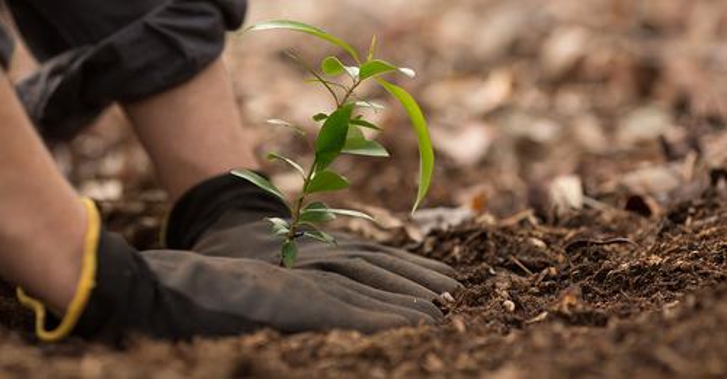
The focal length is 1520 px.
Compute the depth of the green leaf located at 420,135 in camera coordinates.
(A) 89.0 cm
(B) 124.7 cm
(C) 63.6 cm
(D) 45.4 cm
A
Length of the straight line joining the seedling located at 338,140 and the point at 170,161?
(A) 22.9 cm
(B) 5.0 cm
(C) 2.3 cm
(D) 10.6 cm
A
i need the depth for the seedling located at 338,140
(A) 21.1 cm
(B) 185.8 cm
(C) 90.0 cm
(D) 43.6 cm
C
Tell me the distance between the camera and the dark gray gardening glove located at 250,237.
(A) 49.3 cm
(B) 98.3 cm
B
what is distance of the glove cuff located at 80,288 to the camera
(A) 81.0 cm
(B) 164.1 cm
A
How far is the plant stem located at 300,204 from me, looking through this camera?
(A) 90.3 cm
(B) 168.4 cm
A
